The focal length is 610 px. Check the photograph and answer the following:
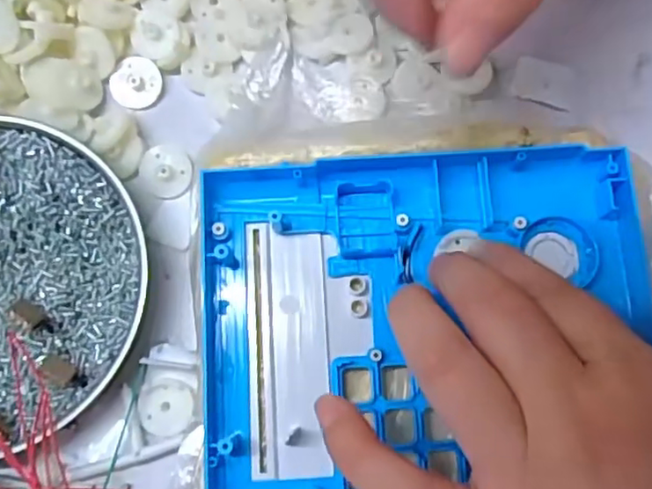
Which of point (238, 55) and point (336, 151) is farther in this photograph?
point (238, 55)

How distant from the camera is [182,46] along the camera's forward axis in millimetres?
277

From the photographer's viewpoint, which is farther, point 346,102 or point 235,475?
point 346,102

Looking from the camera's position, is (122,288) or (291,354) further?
(122,288)

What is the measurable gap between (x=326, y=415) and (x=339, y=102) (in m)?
0.148

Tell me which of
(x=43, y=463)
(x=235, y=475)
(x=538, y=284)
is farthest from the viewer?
(x=43, y=463)

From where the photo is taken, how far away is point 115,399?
0.836 feet

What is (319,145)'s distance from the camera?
0.238m

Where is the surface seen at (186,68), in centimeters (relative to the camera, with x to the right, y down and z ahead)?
(-6.4, -8.1, 28.2)

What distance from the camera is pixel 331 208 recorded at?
0.781ft

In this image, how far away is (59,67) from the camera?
272mm

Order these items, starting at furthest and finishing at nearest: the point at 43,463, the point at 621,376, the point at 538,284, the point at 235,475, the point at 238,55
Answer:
the point at 238,55 → the point at 43,463 → the point at 235,475 → the point at 538,284 → the point at 621,376

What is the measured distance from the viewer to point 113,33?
27.7cm

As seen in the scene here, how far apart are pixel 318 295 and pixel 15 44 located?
0.174m

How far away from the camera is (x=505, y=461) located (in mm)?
158

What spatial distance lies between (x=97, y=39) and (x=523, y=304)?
8.59 inches

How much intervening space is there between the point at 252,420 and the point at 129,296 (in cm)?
7.7

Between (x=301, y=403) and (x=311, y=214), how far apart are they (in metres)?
0.072

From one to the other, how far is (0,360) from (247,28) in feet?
0.585

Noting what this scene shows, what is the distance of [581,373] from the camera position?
0.164 meters

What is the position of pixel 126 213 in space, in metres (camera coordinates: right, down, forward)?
(-0.085, -0.013, 0.261)

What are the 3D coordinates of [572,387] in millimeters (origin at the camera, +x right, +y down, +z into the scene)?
(66, 38, 161)

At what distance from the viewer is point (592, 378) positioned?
0.162 m
